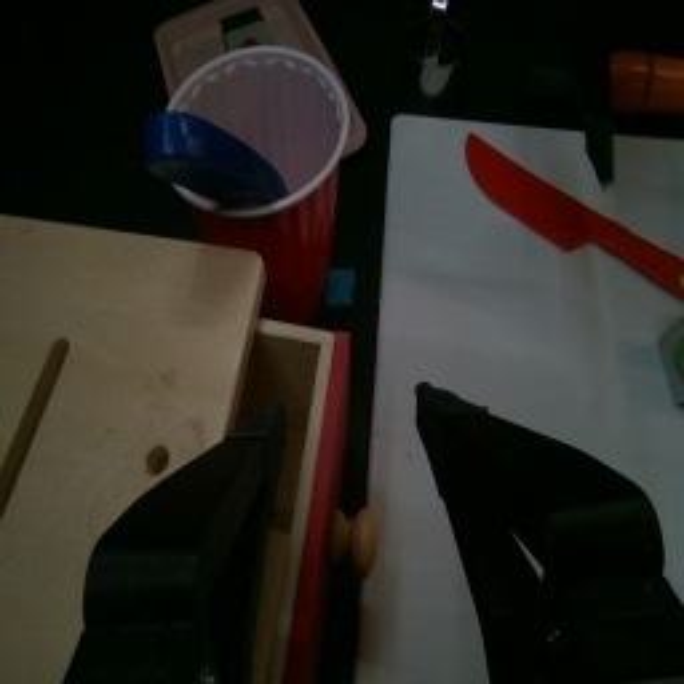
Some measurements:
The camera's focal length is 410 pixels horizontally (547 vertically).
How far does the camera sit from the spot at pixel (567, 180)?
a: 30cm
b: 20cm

a

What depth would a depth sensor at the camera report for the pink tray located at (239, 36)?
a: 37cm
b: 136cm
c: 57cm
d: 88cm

a

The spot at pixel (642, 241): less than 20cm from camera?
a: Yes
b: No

b

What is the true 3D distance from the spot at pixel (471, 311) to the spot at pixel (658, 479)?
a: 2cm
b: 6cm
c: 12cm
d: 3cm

c

